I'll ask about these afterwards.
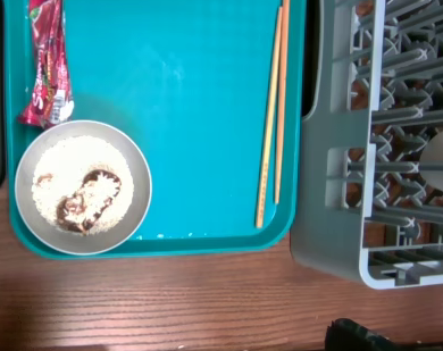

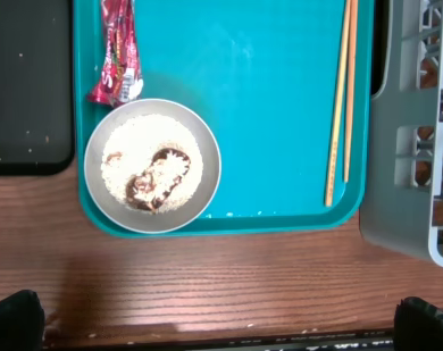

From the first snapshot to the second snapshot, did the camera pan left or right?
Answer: left
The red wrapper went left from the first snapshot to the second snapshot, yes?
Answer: no
